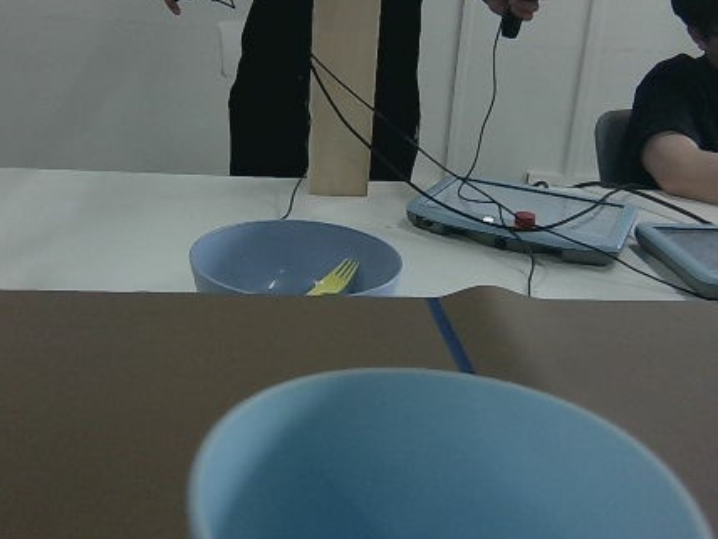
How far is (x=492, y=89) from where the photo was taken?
2517 millimetres

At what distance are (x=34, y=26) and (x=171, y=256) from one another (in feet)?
5.42

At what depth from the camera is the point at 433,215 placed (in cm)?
107.9

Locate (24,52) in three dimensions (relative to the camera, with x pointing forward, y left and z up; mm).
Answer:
(2271, 994, 642)

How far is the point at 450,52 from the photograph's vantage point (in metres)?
2.46

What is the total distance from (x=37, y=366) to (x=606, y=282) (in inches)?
26.94

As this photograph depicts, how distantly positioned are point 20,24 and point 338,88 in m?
1.52

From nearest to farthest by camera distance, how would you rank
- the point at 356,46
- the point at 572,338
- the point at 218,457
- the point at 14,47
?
1. the point at 218,457
2. the point at 572,338
3. the point at 356,46
4. the point at 14,47

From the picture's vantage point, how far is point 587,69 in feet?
8.33

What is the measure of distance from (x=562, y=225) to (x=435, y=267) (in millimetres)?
221

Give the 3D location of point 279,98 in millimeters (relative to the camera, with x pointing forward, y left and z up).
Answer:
(1525, 157, 339)

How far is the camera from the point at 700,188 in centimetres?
132.6

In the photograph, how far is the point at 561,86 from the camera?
8.375 feet

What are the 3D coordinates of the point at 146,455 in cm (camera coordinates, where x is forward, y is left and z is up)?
(42.5, 11.4, -10.0)

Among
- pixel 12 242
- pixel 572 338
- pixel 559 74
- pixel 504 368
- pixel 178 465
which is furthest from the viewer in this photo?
pixel 559 74

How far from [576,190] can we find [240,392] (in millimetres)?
908

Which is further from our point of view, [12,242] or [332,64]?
[332,64]

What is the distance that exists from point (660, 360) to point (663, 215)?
686mm

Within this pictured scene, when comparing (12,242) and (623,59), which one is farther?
(623,59)

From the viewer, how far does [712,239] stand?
3.477ft

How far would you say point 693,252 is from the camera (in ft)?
3.30

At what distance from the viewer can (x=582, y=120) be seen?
2606 millimetres
